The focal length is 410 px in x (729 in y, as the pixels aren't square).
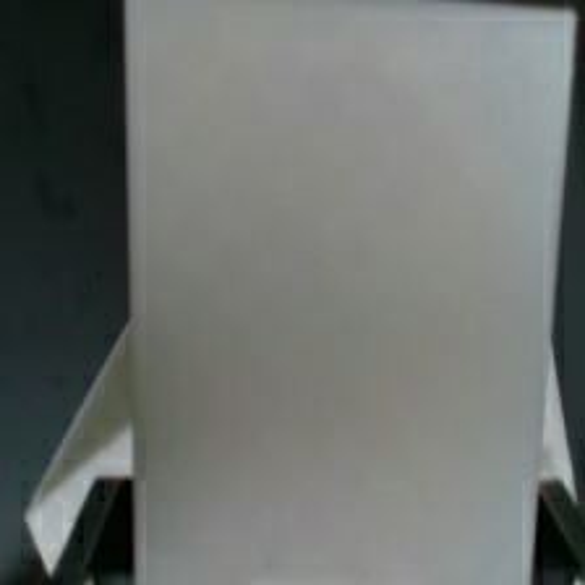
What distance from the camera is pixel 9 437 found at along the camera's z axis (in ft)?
0.764

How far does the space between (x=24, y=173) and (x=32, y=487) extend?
102 mm

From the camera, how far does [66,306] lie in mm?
225

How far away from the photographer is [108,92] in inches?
8.25

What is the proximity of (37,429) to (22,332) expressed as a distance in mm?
32

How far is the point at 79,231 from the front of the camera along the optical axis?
219mm

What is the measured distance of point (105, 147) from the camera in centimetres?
21.3

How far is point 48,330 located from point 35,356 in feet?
0.038

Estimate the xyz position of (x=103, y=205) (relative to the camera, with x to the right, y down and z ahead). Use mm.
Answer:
(-102, -25, 218)

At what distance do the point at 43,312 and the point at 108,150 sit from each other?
0.206 ft

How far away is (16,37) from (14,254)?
6.2 centimetres

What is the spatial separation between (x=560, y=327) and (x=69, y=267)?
0.904ft

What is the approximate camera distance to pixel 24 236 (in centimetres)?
21.8

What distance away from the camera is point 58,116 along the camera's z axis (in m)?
0.210

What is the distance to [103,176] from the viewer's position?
21.6cm

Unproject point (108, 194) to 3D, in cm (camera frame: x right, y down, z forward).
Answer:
(-9.9, -2.8, 21.7)

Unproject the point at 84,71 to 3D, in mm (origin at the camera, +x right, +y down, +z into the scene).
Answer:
(-106, -61, 208)

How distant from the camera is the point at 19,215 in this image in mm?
216
